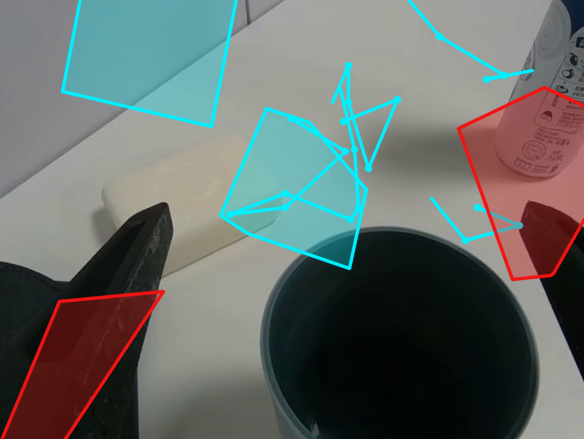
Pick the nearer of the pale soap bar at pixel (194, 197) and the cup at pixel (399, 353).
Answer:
That's the cup.
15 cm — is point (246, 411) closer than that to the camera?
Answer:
Nope
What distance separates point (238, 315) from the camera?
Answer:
About 24.8 cm from the camera.
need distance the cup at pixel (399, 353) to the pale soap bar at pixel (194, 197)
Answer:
Looks like 14.4 cm.
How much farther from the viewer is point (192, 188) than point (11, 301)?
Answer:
Depth difference is 5.3 cm.
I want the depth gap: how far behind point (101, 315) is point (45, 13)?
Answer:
The gap is 19.4 cm.
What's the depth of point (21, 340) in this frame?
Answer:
7.8 cm from the camera.
